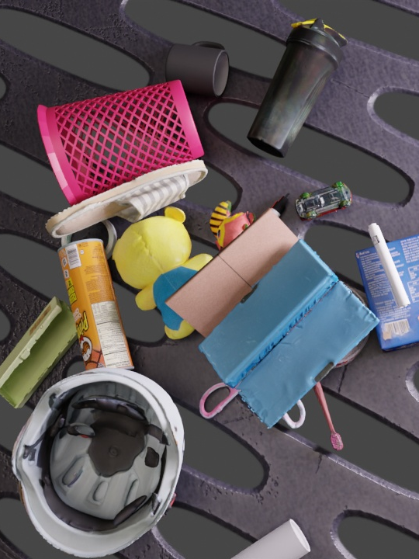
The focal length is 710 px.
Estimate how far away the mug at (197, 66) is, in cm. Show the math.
Edge pixels: (165, 69), (229, 69)
True span across the view ≈ 10.9 cm
Span in the image = 229 − 165 = 64 px
Distance = focal length × true span ÷ span in the image = 710 × 10.9 ÷ 64 = 120.9 cm
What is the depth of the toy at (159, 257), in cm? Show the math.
Edge pixels: (127, 228), (193, 332)
True span across the view ≈ 19.7 cm
Span in the image = √((193 − 127)² + (332 − 228)²) = 123 px
Distance = focal length × true span ÷ span in the image = 710 × 19.7 ÷ 123 = 113.7 cm
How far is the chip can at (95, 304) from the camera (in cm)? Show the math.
Edge pixels: (78, 240), (109, 367)
True span across the view ≈ 21.0 cm
Span in the image = √((109 − 78)² + (367 − 240)²) = 131 px
Distance = focal length × true span ÷ span in the image = 710 × 21.0 ÷ 131 = 113.8 cm
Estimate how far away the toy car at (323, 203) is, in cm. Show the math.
Edge pixels: (296, 210), (351, 191)
True span across the view ≈ 9.3 cm
Span in the image = √((351 − 296)² + (210 − 191)²) = 58 px
Distance = focal length × true span ÷ span in the image = 710 × 9.3 ÷ 58 = 113.8 cm
